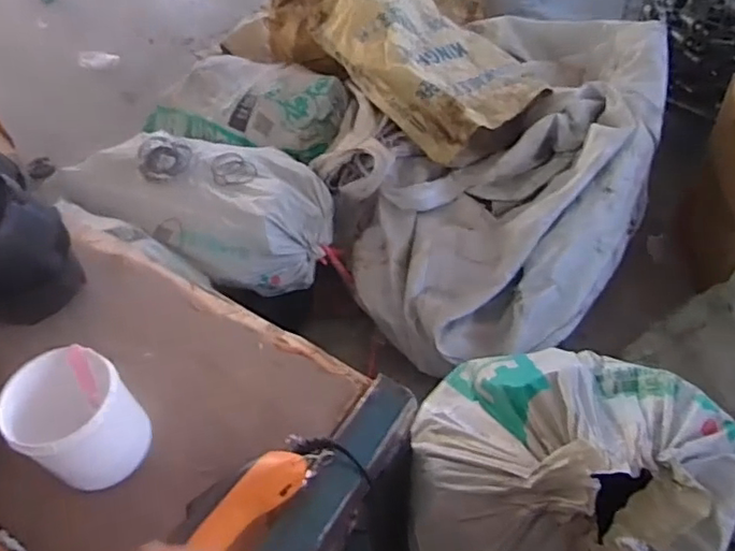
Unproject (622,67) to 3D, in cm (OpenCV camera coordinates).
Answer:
(71.1, -58.1, 167.0)

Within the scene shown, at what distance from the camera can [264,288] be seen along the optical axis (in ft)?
4.81

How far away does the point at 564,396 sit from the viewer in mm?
648

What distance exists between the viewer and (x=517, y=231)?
1359 mm

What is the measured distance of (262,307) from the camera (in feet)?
5.29

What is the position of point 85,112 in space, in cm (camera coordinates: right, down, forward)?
(-118.4, -68.6, 254.6)

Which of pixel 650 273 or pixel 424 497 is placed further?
pixel 650 273

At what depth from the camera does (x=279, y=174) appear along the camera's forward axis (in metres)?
1.51

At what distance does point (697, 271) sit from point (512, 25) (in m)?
1.00

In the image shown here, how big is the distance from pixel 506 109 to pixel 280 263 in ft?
2.43

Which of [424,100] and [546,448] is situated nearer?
[546,448]

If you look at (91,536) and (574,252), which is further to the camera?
(574,252)

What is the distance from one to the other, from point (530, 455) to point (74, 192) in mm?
1571

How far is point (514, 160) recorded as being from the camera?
5.256ft

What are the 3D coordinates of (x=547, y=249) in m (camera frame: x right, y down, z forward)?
(0.415, -0.059, 1.382)

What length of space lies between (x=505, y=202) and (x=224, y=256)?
75.3 cm

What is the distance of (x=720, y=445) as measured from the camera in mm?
637

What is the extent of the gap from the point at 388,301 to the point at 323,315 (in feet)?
0.77

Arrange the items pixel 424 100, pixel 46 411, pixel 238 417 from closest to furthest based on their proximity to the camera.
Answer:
pixel 46 411, pixel 238 417, pixel 424 100

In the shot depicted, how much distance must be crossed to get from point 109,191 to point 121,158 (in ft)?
0.34

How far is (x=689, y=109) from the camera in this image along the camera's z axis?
77.97 inches

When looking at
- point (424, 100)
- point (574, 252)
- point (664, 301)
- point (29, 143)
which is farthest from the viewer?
point (29, 143)

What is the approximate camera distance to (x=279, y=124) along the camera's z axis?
185.5 cm
